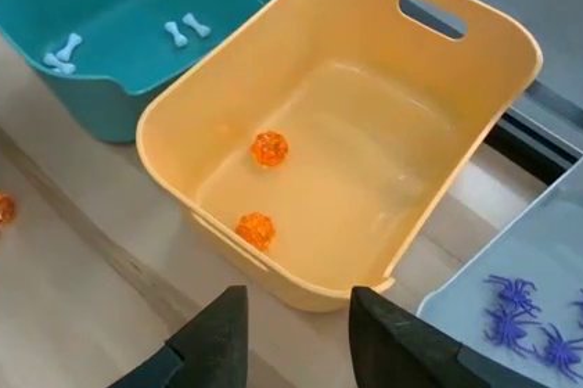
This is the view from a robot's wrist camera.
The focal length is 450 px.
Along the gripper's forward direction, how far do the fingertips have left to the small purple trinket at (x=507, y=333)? 12.0 cm
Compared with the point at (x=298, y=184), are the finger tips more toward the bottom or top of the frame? bottom
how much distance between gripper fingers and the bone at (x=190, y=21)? 30.7 cm
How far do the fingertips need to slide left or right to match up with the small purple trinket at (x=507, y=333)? 12.6 cm to the right
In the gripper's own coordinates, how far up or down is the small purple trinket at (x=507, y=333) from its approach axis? 8.4 cm down
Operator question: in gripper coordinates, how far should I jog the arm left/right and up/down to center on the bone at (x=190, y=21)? 6.8 cm to the left and 8.8 cm up
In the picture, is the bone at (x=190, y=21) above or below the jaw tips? above
